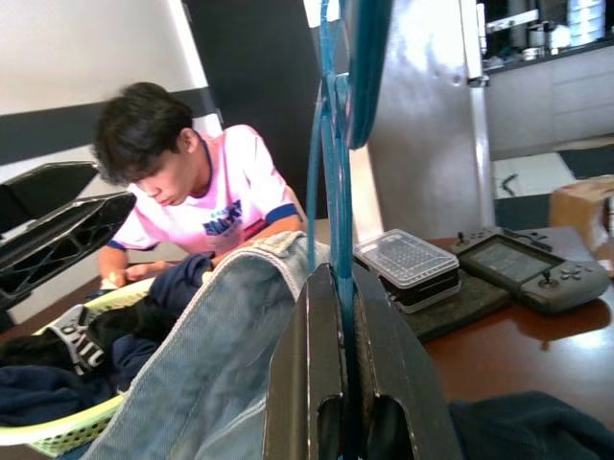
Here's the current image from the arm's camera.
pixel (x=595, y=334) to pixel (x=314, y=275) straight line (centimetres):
41.7
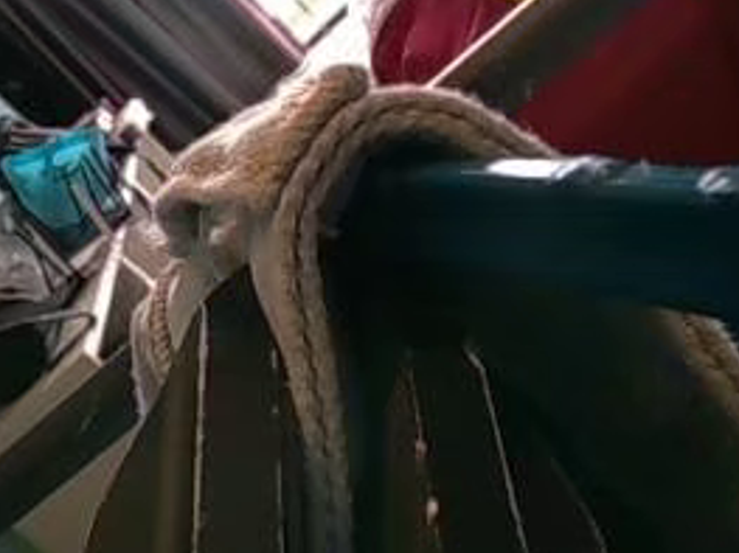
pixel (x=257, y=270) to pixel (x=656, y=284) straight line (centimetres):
3.0
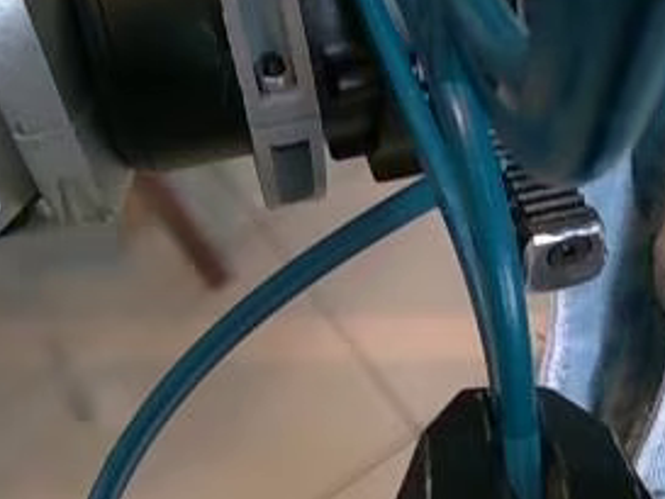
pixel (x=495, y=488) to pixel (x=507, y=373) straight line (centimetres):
1.0
